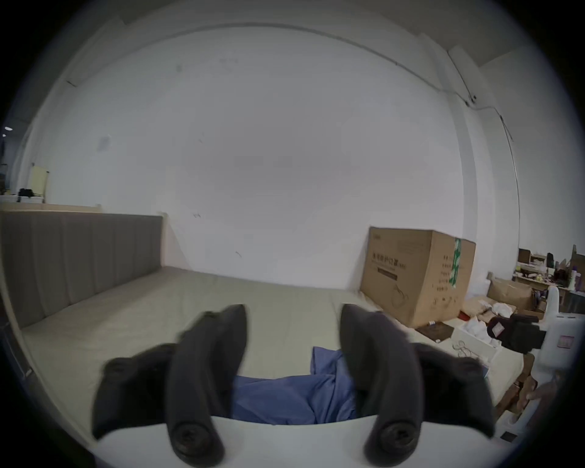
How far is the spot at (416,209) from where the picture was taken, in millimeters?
1282 millimeters

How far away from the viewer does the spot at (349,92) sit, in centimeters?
119 centimeters

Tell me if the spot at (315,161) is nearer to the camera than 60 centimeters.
no

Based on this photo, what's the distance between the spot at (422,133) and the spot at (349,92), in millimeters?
865 millimeters

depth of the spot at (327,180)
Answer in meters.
1.20 meters

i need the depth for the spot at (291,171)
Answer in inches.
46 inches

